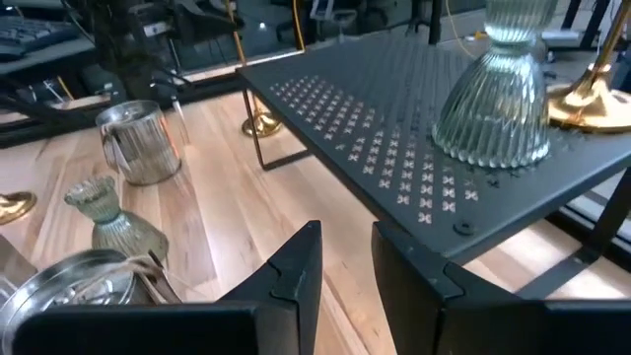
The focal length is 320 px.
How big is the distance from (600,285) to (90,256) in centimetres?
39.6

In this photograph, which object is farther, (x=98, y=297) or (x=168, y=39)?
(x=168, y=39)

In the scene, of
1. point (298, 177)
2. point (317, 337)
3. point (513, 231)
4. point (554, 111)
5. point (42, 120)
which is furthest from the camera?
point (42, 120)

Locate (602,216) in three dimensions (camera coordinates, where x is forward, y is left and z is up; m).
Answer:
(0.282, -0.250, -0.034)

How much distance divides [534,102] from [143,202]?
42.0 centimetres

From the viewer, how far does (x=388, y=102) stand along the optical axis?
266 mm

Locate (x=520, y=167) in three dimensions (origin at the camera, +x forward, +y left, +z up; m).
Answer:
(0.181, -0.113, 0.007)

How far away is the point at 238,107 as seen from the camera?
0.616 metres

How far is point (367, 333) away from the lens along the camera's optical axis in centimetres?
25.0

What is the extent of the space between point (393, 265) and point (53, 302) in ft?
0.696

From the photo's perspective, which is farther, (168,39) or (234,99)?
(234,99)

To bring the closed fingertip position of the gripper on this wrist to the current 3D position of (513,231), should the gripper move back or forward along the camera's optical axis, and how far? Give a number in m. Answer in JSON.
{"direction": "forward", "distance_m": 0.044}

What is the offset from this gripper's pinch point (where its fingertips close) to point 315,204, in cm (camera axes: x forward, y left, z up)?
(26.8, 1.9, -1.2)

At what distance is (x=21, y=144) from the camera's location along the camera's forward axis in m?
0.565

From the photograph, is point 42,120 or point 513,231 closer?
point 513,231

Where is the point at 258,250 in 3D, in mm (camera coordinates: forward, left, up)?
(327, 65, -74)

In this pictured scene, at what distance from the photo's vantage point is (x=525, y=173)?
0.579ft

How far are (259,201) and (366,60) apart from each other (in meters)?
0.205

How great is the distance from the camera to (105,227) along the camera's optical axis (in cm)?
29.5

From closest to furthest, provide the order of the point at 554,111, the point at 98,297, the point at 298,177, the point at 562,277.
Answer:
the point at 98,297 → the point at 554,111 → the point at 562,277 → the point at 298,177

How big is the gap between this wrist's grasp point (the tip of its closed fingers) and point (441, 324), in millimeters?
52

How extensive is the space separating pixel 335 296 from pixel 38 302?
0.204 m

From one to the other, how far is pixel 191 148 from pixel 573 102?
476 mm

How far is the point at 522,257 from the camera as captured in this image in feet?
0.970

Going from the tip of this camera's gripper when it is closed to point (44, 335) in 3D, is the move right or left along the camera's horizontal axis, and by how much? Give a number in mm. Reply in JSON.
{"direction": "left", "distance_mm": 41}

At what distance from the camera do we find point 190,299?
28.7cm

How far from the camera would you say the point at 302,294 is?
6.2 cm
